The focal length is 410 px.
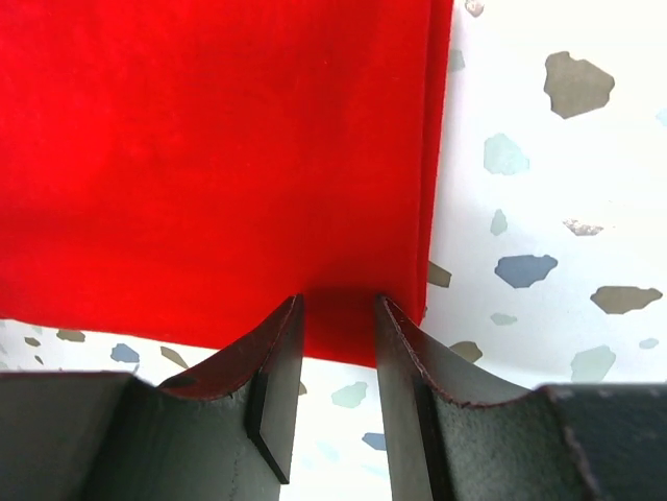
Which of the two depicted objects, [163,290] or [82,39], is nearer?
[82,39]

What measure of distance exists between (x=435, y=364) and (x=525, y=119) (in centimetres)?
7.7

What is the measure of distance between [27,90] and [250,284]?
9.9 centimetres

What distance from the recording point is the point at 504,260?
0.445 ft

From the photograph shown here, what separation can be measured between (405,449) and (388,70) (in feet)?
0.300

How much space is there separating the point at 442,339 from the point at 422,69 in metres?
0.095

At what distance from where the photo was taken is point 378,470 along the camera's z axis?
0.195m

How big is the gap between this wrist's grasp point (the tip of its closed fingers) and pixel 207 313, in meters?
0.055

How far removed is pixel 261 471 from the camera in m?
0.075

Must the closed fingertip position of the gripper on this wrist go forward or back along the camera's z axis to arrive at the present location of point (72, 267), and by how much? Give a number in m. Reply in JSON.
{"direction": "forward", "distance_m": 0.021}

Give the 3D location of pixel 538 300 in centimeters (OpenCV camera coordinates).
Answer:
(6.7, 1.5, 13.9)

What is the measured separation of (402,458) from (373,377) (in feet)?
0.292

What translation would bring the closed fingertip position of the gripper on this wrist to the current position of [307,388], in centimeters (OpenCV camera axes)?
(-1.4, 4.1, 3.4)

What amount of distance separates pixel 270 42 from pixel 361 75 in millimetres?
27

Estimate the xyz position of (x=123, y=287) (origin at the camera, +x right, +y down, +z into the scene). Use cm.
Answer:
(-9.0, 1.3, 16.8)

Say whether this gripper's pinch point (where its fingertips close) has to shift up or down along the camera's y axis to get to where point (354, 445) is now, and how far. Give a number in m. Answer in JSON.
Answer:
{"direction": "down", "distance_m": 0.070}

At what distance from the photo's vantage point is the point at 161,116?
127 millimetres

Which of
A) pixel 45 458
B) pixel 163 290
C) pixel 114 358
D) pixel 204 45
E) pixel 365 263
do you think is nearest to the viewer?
pixel 45 458

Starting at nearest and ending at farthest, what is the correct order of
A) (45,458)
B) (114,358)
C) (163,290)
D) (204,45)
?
1. (45,458)
2. (204,45)
3. (163,290)
4. (114,358)

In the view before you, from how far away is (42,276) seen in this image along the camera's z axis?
0.586 feet

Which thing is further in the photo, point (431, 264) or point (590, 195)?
point (431, 264)

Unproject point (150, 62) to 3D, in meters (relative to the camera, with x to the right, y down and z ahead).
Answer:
(-0.057, -0.058, 0.121)

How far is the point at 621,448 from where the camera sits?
0.099 ft

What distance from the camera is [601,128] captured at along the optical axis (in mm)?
113

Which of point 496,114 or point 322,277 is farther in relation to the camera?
point 322,277

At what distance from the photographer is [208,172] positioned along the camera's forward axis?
5.24 inches

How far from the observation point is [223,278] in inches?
6.06
